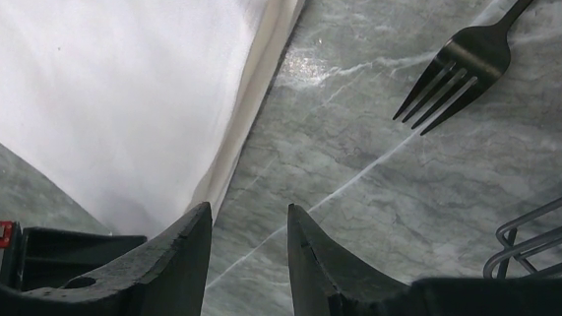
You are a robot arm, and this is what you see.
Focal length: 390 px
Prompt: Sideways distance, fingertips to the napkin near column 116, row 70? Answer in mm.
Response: About 101 millimeters to the left, I think.

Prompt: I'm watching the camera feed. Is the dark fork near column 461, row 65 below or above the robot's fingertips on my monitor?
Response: The dark fork near column 461, row 65 appears above the robot's fingertips in the picture.

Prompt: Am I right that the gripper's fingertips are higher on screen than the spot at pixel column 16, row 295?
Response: Yes.

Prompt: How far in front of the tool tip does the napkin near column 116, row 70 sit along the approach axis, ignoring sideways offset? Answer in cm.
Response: Estimated 15.0 centimeters.

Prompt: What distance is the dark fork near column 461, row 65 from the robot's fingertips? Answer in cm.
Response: approx 11.4 centimeters

